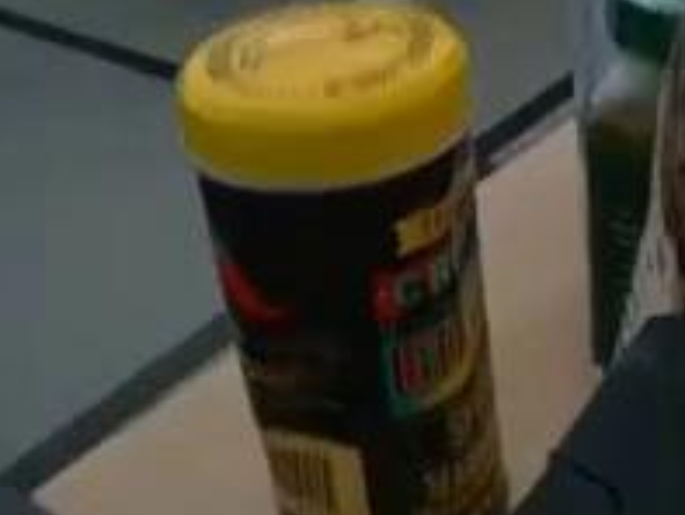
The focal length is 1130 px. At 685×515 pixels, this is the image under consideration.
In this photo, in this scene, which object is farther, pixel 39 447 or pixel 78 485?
pixel 39 447

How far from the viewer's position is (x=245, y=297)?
203 mm

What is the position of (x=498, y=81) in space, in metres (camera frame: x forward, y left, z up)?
(2.430, -0.340, 0.381)

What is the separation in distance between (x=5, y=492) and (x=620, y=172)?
13.0 cm

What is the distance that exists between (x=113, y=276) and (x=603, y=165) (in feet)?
5.958

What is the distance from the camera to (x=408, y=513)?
0.220m

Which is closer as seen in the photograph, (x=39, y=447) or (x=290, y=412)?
(x=290, y=412)

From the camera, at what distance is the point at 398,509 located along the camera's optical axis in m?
0.219

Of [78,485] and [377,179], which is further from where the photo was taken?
[78,485]

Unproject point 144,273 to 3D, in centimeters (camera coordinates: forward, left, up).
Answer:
(199.5, 31.3, -2.2)

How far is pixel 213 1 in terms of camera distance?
2974mm

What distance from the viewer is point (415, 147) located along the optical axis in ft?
0.597

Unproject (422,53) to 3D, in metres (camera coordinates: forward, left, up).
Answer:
(0.186, -0.013, 0.034)

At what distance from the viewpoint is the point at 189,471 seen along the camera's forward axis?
0.278 metres

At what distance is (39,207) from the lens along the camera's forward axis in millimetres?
2231

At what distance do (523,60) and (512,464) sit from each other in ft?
7.671

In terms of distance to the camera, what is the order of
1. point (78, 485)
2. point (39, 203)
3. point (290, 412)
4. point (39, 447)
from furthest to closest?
point (39, 203) → point (39, 447) → point (78, 485) → point (290, 412)

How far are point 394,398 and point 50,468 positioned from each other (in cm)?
150.6

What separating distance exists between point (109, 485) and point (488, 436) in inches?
3.79

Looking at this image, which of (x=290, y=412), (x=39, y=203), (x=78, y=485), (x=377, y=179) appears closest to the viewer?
(x=377, y=179)

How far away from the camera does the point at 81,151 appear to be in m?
2.382

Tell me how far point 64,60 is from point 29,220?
0.705 metres

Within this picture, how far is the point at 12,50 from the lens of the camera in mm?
2844
